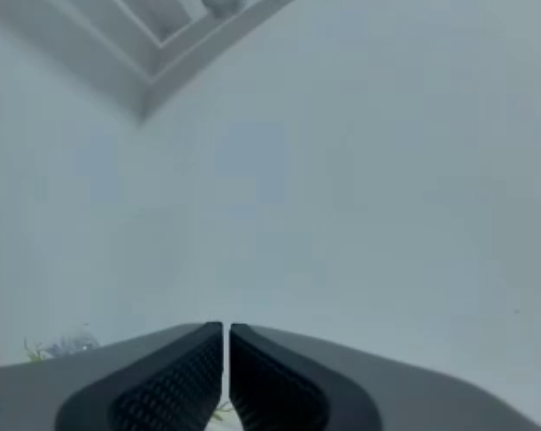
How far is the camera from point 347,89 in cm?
61.2

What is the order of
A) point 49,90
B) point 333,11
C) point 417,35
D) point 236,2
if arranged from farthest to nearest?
point 236,2
point 333,11
point 417,35
point 49,90

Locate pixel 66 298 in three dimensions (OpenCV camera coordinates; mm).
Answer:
(-494, 216, 519)

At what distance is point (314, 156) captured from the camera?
603mm

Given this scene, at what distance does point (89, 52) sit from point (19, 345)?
2.520 ft

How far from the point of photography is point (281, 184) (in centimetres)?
60.9

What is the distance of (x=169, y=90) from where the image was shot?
0.758 m

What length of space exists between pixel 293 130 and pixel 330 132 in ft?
0.289

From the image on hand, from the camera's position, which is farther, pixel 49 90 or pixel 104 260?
pixel 104 260

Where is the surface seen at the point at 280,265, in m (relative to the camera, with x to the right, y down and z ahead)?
(0.022, 0.111, 0.576)

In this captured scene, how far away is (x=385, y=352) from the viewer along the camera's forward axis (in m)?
0.495

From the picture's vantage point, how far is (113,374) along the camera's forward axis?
0.062 metres

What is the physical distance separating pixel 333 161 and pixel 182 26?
781 mm

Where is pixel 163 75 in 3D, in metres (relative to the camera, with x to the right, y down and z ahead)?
(-0.359, -0.487, 0.781)

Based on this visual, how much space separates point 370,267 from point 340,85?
1.451ft

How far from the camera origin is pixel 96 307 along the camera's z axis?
0.611 m

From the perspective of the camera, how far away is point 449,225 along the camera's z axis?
1.663ft

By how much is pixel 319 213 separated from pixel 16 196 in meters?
0.660

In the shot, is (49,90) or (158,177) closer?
(49,90)

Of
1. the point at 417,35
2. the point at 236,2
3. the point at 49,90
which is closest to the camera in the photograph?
the point at 49,90

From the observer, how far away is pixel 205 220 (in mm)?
639

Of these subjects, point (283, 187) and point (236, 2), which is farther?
point (236, 2)

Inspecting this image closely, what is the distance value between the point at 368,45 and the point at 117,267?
94.5 centimetres
